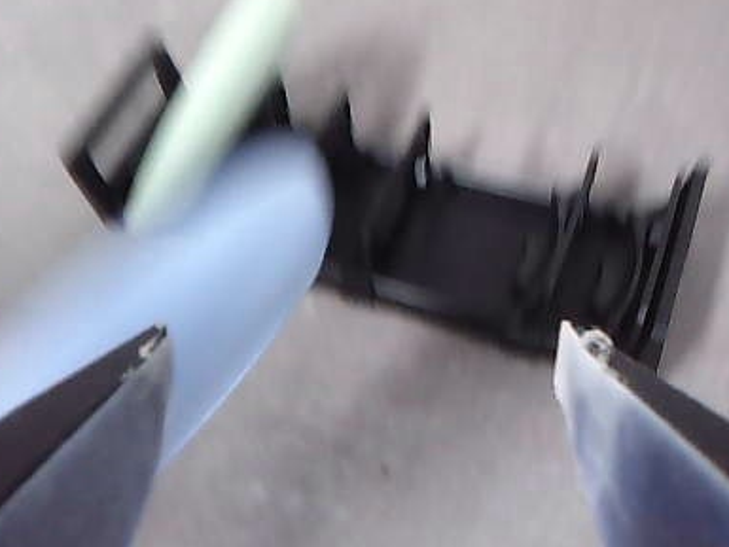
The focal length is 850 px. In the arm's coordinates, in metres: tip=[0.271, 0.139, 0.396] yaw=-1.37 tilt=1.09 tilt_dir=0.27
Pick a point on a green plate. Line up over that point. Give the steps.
Green plate: at (214, 91)
Spot straight below the gripper: below the image
Gap right in the image: about -0.121 m
Gap up in the image: about 0.294 m
Image right, in the arm's axes = (cos(yaw), sin(yaw)) = (cos(-1.37), sin(-1.37)) = (0.199, -0.980)
Image up, in the arm's axes = (-sin(yaw), cos(yaw)) = (0.980, 0.199)
Move = gap right * image right + gap up * image up = -0.121 * (0.199, -0.980) + 0.294 * (0.980, 0.199) = (0.264, 0.177) m
New position = tip + move = (0.271, 0.139) + (0.264, 0.177) = (0.535, 0.316) m
Distance to move = sqrt(0.264^2 + 0.177^2) = 0.318 m
Already lined up (within 0.02 m)? 0.318 >= 0.02, so no
